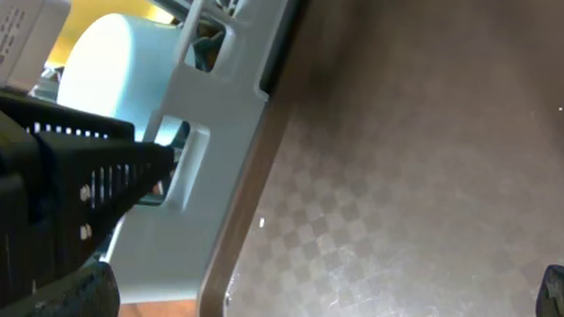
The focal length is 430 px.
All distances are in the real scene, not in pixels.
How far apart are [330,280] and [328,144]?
0.310ft

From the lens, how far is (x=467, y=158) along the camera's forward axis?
0.250 meters

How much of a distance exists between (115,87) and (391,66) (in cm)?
18.5

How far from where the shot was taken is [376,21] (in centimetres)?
29.9

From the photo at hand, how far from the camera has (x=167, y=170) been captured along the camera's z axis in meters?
0.240

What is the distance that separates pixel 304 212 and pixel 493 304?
13.5 centimetres

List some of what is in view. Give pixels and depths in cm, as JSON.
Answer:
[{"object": "brown tray", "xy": [471, 161], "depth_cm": 24.9}]

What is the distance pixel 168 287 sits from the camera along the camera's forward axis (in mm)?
330

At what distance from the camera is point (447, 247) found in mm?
249

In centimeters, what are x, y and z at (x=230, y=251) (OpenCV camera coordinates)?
(-3.8, 7.1, 33.3)

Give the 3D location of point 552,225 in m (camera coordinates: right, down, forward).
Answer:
(0.148, 0.037, 0.220)

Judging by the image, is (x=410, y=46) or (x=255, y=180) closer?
(x=410, y=46)

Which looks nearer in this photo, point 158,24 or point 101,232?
point 101,232

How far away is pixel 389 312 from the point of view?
26.2 centimetres

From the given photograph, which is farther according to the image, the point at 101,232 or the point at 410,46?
the point at 410,46

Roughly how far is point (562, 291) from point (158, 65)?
27.5 cm

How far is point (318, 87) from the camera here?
0.317m

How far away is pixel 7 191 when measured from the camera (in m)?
0.162
